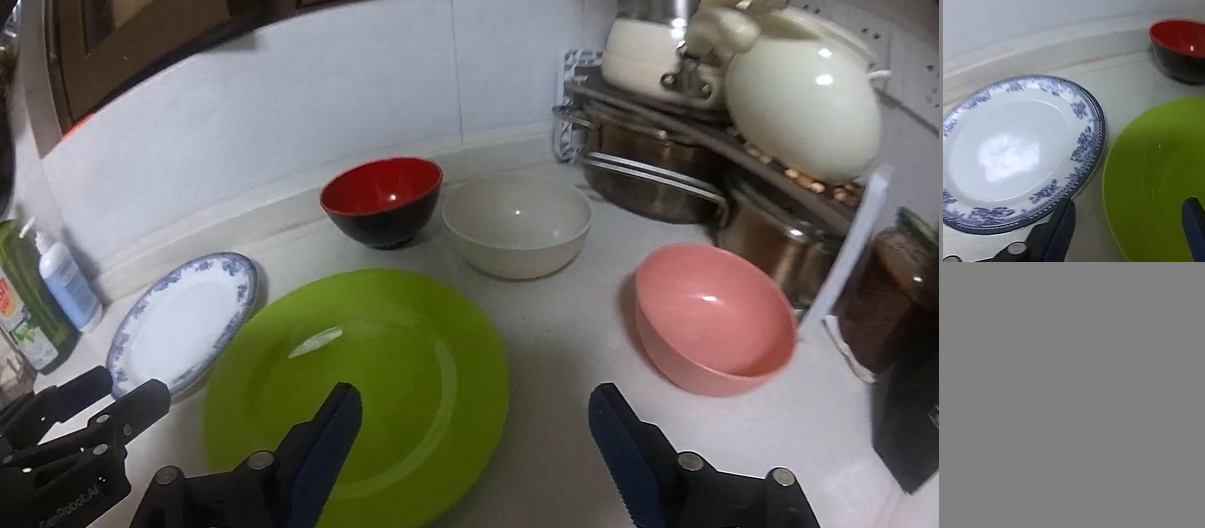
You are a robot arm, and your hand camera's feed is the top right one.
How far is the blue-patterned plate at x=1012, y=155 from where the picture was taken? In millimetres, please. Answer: 228mm.
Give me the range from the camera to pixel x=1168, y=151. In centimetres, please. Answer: 19.7cm.
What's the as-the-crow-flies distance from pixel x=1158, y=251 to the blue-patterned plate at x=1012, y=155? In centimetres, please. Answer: 15.6cm.
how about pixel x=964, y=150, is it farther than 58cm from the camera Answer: Nope.
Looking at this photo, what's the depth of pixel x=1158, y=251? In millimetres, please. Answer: 134mm.
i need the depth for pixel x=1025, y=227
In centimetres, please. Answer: 17.4cm.
